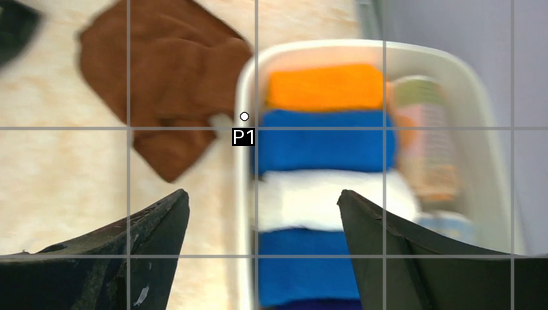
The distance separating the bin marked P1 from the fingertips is 13.7 cm.
